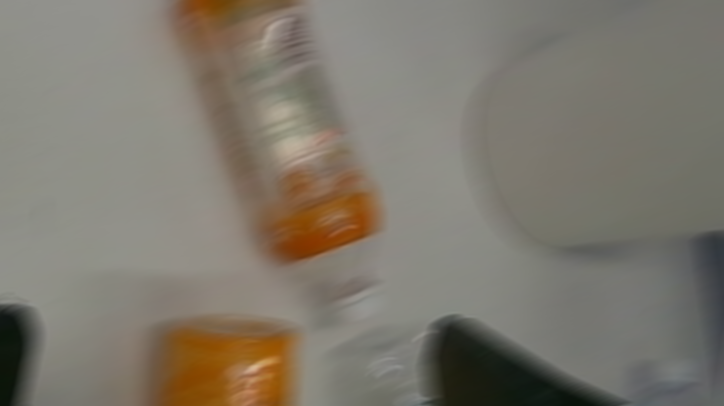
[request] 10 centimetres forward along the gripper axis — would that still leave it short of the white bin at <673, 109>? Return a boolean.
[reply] True
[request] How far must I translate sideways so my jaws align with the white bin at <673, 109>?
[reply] 26 centimetres to the right
